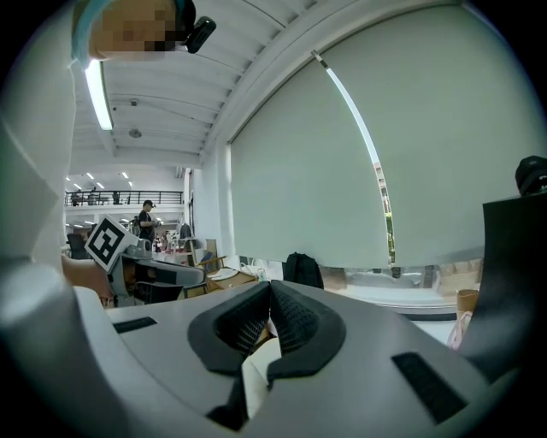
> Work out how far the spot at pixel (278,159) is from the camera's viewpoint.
I'd estimate 118.8 centimeters.
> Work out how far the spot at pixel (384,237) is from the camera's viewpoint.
I'd estimate 60.0 centimeters.
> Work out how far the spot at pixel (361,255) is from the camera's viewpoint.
I'd estimate 69.3 centimeters.
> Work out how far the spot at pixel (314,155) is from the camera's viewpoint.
I'd estimate 91.3 centimeters.
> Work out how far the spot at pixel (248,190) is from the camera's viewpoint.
I'd estimate 157.2 centimeters.
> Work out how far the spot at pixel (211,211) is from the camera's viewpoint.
I'd estimate 211.2 centimeters.
